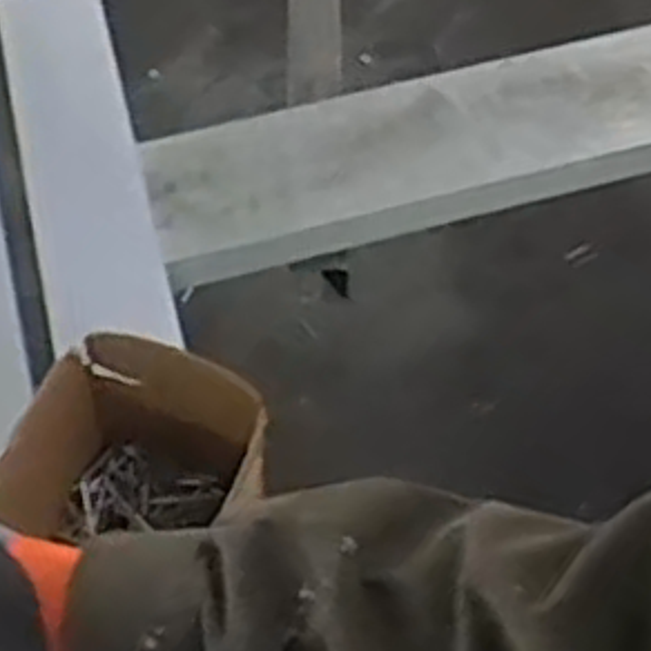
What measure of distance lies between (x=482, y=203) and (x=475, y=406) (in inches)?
24.82

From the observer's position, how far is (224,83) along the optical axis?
2036 mm

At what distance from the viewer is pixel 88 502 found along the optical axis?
0.875 m

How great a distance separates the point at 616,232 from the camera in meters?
2.022

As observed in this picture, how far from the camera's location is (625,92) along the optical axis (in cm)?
128.9

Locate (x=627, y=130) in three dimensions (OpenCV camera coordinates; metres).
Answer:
(0.296, -0.191, 1.269)

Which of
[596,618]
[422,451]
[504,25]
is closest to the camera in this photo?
[596,618]

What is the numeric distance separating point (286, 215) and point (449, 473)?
0.712m

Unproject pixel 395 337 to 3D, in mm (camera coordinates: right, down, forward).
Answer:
(97, 16, 1814)

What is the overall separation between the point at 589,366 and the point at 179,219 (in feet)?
2.863

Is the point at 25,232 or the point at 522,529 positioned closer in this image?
the point at 522,529

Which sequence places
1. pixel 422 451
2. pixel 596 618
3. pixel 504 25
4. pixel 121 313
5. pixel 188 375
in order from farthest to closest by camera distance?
pixel 504 25 → pixel 422 451 → pixel 121 313 → pixel 188 375 → pixel 596 618

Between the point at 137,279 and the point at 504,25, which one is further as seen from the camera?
the point at 504,25

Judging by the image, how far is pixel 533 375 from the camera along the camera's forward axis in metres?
1.844

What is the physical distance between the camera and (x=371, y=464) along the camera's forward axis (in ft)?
5.829

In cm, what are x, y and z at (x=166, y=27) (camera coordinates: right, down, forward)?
(-26.4, -49.2, 209.6)

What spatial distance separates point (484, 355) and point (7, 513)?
114.9 centimetres

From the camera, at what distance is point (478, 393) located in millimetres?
1817

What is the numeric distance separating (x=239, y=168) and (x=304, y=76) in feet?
0.751

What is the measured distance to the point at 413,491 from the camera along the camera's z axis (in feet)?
1.812

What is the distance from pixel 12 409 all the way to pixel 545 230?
127.2 centimetres

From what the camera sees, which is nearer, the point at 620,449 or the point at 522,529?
the point at 522,529

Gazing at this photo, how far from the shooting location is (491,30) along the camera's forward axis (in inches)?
88.17
